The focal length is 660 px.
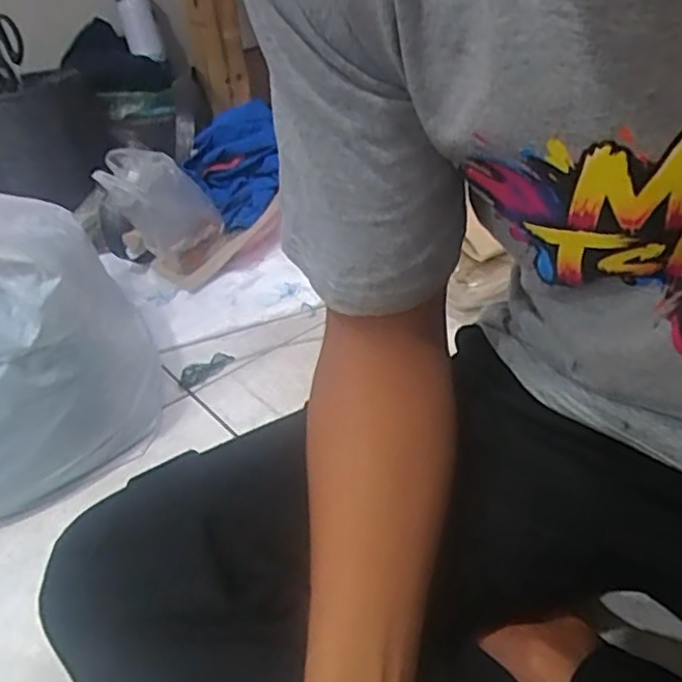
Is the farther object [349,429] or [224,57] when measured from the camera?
[224,57]

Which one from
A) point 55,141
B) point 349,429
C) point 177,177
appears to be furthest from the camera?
point 55,141

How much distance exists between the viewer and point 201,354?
861 millimetres

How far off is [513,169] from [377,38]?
7.7 cm

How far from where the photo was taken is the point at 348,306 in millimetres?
373

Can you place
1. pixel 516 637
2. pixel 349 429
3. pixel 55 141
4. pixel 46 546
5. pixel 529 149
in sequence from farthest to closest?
pixel 55 141 > pixel 46 546 > pixel 516 637 > pixel 349 429 > pixel 529 149

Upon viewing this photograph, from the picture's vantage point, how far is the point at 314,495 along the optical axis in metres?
0.368

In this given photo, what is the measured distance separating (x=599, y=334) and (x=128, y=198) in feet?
2.314

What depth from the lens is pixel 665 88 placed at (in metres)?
0.205

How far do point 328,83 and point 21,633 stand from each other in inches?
20.43

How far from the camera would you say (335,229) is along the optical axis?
350mm

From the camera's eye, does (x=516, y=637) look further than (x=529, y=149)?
Yes

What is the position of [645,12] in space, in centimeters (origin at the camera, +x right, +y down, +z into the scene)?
(8.8, -9.5, 19.1)

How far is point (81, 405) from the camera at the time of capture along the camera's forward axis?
0.645m

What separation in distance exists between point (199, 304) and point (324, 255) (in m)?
0.592

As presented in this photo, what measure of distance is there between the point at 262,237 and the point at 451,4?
76.9 cm

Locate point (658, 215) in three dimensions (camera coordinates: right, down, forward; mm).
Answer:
(119, -47, 248)

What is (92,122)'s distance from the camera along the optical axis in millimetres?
1126

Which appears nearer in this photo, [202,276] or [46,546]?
[46,546]

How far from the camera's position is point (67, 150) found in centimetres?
106.5

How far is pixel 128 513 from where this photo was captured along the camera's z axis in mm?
412

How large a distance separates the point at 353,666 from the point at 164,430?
1.640 ft

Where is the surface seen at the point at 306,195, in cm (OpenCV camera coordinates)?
(-1.9, -8.0, 36.1)
